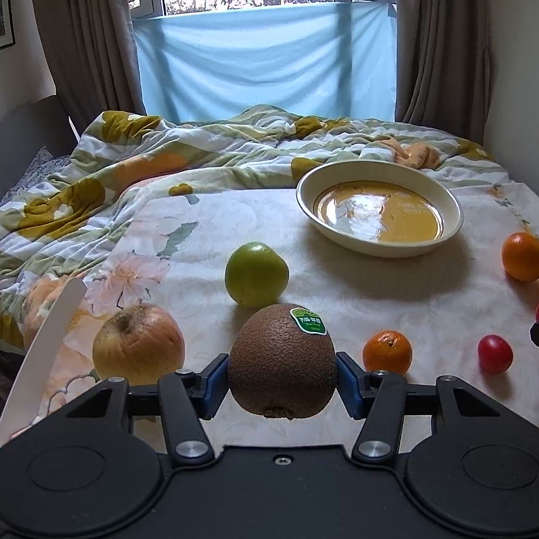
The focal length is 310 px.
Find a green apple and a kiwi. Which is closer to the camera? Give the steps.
Green apple: pixel (256, 274), depth ≈ 24.5 cm
Kiwi: pixel (281, 369), depth ≈ 11.1 cm
Comparison: 11.1 < 24.5
Answer: kiwi
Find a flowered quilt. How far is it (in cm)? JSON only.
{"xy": [58, 230], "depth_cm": 72.3}
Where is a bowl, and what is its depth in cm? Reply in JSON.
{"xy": [325, 176], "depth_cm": 38.7}
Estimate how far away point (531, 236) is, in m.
0.25
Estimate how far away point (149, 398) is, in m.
0.09
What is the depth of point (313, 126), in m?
1.07
